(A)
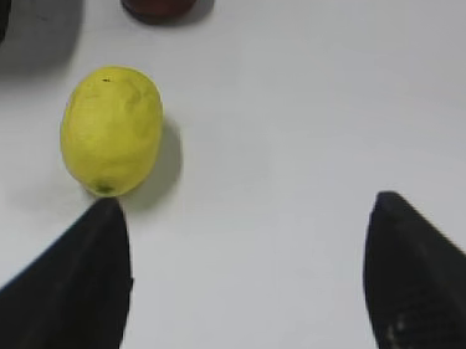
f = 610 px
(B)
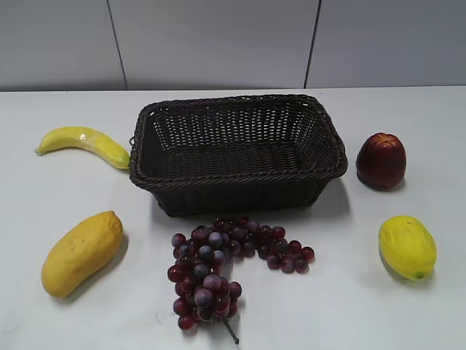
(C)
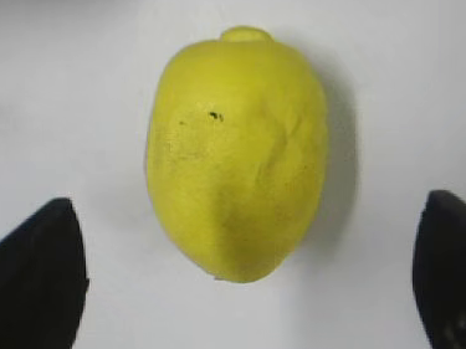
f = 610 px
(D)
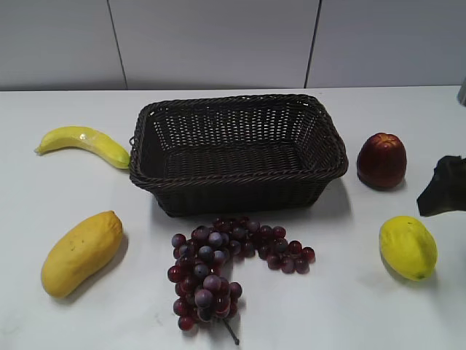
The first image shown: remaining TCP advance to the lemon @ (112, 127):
179 mm
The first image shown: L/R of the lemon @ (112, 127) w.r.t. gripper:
left
